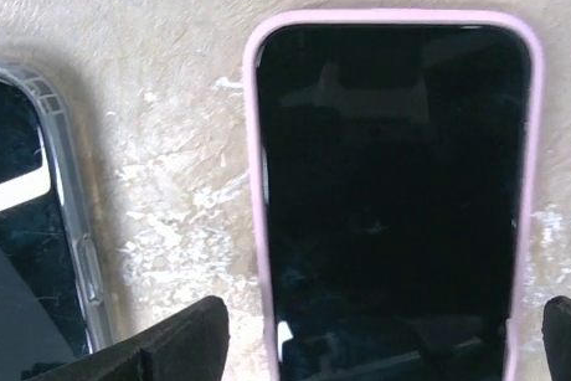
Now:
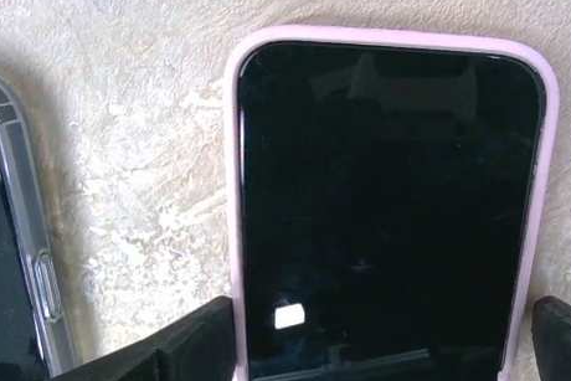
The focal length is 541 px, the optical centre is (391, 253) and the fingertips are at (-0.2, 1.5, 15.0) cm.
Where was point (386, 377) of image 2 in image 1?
[405, 339]
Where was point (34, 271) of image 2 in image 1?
[79, 254]
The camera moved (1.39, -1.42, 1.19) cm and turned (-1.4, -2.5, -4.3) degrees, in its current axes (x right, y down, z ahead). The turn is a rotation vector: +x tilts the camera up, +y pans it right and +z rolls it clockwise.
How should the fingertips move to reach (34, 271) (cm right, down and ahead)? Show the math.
Match in image 1: (79, 254)
Lens distortion: small
With the camera's turn undone = (79, 254) rotated by (1.4, 2.5, 4.3) degrees = (111, 219)
Shift in x = 111 - 34 = 77 px
Pixels from centre = 111 - 391 = -280 px
Depth = (focal length * move right - pixels from centre * move ahead) / shift = (541 * 1.39 - (-280) * 1.19) / 77 = (751.99 - (-333.2)) / 77 = 1085.19 / 77 = 14.1 cm
Right of the camera ≈ -9.5 cm
Down from the camera ≈ 0.5 cm
Offset = (right, down, depth) - fingertips = (-9.5, 0.5, 14.1) - (-0.2, 1.5, 15.0) = (-9.3, -1.0, -0.9) cm
Would the fingertips close on that exact spot? no
